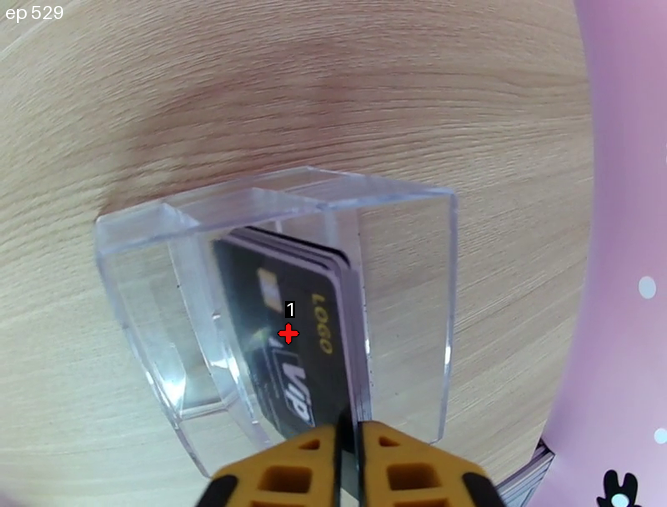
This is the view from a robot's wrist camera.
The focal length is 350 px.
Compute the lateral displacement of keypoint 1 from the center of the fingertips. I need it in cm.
Left: 1.8 centimetres.
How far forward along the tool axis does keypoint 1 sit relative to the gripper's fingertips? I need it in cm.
~1.9 centimetres.
